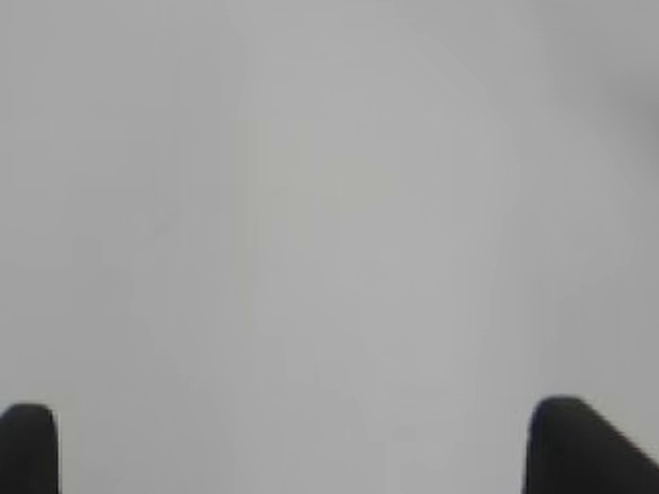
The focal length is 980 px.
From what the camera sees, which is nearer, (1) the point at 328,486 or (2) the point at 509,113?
(1) the point at 328,486

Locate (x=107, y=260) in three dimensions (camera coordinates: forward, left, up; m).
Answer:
(0.435, 0.099, -0.006)

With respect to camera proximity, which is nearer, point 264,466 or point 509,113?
point 264,466

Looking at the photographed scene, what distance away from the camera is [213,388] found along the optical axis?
15.58 inches

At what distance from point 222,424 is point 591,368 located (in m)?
0.153

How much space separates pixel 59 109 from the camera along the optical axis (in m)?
0.495

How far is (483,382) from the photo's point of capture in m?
0.407

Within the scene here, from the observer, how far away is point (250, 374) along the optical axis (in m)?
0.402

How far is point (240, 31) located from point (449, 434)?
267 millimetres

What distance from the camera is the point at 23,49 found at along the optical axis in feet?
1.724

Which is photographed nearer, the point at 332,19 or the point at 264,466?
the point at 264,466

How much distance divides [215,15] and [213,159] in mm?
118

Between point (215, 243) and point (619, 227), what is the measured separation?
18.7cm

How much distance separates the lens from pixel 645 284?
0.446 m

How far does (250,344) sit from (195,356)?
0.91 inches

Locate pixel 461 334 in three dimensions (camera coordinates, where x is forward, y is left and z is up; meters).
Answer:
(0.421, -0.055, -0.037)

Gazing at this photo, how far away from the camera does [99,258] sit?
434 mm

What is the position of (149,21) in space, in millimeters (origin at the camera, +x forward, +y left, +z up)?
(547, 102, 128)

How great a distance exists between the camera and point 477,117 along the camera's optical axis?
51.1cm

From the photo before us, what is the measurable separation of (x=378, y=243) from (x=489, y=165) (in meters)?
0.078

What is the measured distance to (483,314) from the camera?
0.429 meters
